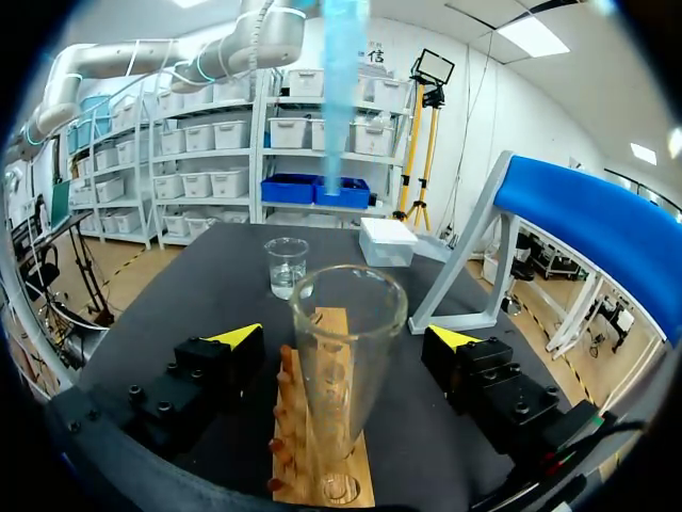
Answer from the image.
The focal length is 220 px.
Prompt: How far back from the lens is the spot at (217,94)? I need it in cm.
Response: About 128.8 centimeters

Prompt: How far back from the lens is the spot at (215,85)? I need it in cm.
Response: About 124.4 centimeters

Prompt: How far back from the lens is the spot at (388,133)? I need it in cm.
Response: About 147.1 centimeters

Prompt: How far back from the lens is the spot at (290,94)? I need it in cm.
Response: About 136.2 centimeters

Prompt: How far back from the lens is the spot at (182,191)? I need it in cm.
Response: About 172.5 centimeters

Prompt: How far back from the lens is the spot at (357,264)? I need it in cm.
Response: About 47.7 centimeters

